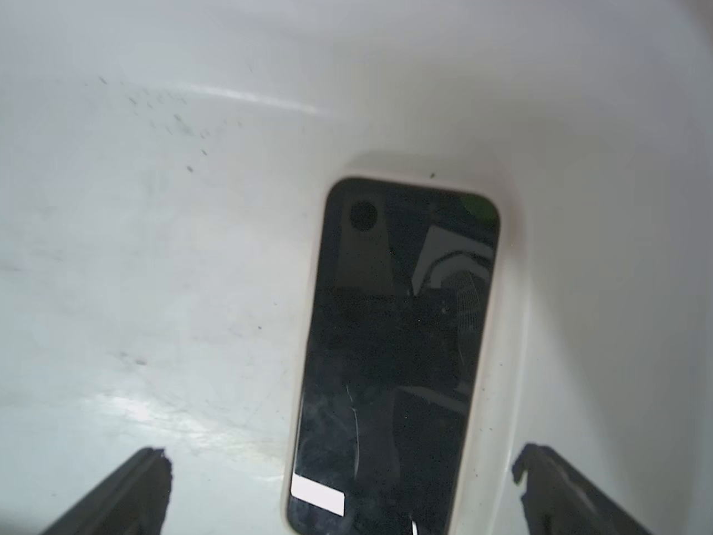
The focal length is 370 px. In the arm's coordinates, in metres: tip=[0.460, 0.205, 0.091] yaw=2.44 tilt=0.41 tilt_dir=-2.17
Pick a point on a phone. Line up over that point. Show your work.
Phone: pixel (394, 364)
Where the gripper would land: (353, 350)
Offset right in the picture: about 0.018 m
Offset up in the picture: about -0.006 m
Picture right, in the arm's axes = (cos(yaw), sin(yaw)) = (cos(2.44), sin(2.44)) = (-0.764, 0.645)
Picture up, in the arm's axes = (-sin(yaw), cos(yaw)) = (-0.645, -0.764)
Move = offset right * picture right + offset up * picture up = 0.018 * (-0.764, 0.645) + (-0.006) * (-0.645, -0.764) = (-0.010, 0.016) m
Goal = tip + move = (0.460, 0.205) + (-0.010, 0.016) = (0.450, 0.221) m
Length of the move = sqrt((-0.010)^2 + 0.016^2) = 0.019 m
Lined up already (within 0.02 m)? 0.019 < 0.02, so yes
